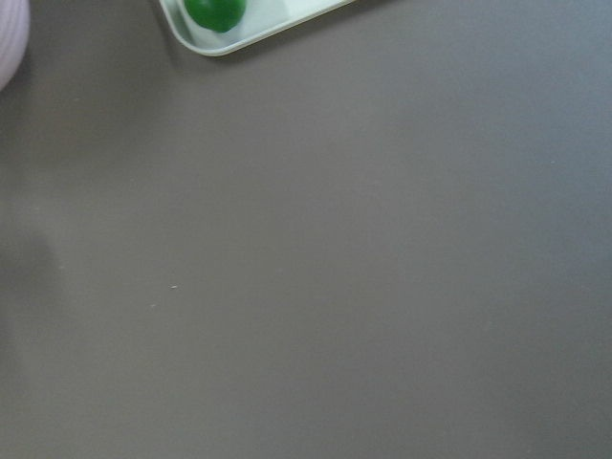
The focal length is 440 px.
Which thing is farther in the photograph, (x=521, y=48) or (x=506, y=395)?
(x=521, y=48)

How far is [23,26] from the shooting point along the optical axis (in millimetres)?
352

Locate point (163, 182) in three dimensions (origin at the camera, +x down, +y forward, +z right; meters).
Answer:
(-0.040, 0.359, -0.116)

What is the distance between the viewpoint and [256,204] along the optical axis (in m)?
0.357

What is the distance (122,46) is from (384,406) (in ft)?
1.182

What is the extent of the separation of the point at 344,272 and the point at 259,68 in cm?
18.1

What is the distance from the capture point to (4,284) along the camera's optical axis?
1.160 ft

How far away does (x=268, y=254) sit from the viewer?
13.88 inches

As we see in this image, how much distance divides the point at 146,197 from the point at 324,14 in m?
0.210

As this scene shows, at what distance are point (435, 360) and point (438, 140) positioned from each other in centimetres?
17.4

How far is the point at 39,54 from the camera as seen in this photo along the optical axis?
14.60 inches

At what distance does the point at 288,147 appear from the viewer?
361mm

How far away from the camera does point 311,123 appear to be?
1.188ft

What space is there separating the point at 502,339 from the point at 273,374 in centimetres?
17.8

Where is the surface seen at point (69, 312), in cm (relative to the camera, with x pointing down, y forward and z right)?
(6.3, 35.1, -18.7)

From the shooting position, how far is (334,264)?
35.1 centimetres

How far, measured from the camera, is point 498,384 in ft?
1.116

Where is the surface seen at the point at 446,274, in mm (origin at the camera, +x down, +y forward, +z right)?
(34, 349, 109)

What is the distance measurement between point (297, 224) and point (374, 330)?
0.102 metres

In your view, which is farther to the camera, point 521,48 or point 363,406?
point 521,48
